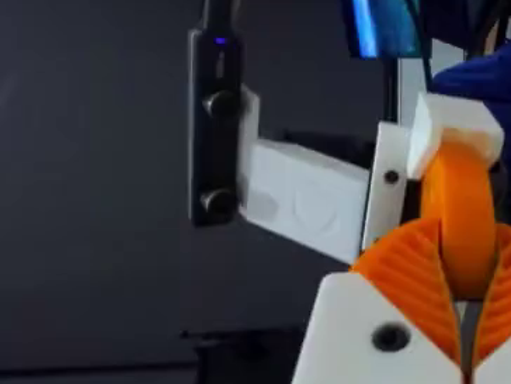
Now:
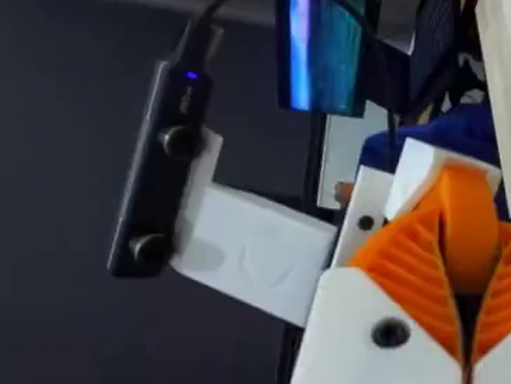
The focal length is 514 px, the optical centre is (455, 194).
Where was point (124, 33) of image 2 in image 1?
[200, 4]
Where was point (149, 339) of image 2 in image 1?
[265, 283]
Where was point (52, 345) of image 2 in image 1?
[188, 293]
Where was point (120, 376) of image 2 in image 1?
[246, 316]
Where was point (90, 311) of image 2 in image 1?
[213, 262]
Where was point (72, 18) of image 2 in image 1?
out of view
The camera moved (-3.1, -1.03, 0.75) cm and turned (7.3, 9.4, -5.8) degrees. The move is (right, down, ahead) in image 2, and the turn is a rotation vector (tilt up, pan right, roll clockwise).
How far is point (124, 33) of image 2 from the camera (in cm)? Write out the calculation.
In image 1: (200, 4)
Lens distortion: small
Without the rotation = (200, 4) rotated by (-7.3, -9.4, 5.8) degrees = (118, 31)
Parallax in x = 118 - 124 = -6 px, too small to triangulate
Depth by eye: about 255.3 cm
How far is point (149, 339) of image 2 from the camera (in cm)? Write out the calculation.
In image 1: (265, 283)
Lens distortion: small
Without the rotation = (265, 283) rotated by (-7.3, -9.4, 5.8) degrees = (141, 336)
Parallax in x = 141 - 149 = -8 px, too small to triangulate
Depth by eye: about 193.9 cm
